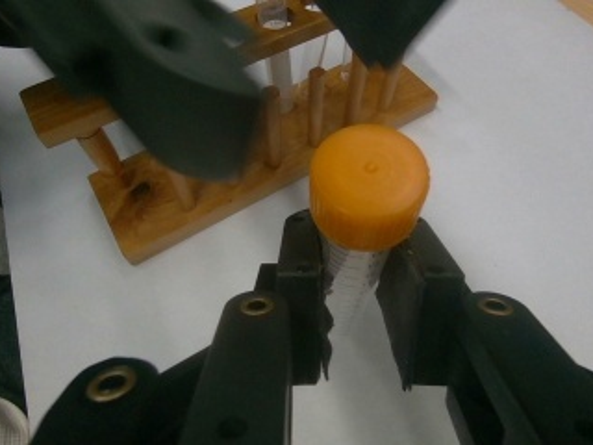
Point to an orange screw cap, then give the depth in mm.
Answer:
(369, 186), 54 mm

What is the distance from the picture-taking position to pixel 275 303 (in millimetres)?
71

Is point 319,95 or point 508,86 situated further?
point 508,86

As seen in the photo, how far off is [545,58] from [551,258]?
19.7cm

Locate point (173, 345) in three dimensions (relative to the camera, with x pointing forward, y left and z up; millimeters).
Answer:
(217, 65, -66)

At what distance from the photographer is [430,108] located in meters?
0.299

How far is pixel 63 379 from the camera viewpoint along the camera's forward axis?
0.687 ft

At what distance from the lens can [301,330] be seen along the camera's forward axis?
0.077 meters

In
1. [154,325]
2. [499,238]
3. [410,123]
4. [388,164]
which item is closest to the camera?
[388,164]

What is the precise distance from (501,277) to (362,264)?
192 mm

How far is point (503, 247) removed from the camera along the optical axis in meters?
0.242

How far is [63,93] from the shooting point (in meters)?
0.196

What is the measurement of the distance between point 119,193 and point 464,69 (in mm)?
281

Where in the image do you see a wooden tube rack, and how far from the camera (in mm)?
[215,204], 246 mm

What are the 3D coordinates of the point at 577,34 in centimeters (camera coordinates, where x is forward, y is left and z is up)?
(35.0, -25.3, 17.0)

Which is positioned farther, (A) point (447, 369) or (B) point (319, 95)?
(B) point (319, 95)

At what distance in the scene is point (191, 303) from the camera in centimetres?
22.9

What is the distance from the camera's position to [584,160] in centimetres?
27.6

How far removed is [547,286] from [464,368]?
0.642ft
